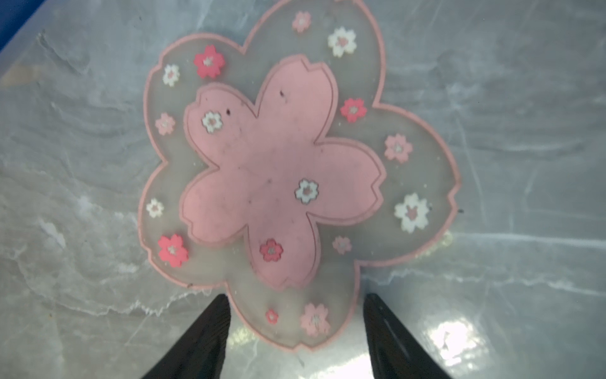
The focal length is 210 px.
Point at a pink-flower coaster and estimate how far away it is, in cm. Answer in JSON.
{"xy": [295, 201], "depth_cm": 10.2}
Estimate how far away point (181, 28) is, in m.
0.109
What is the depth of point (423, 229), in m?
0.092
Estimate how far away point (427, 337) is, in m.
0.094
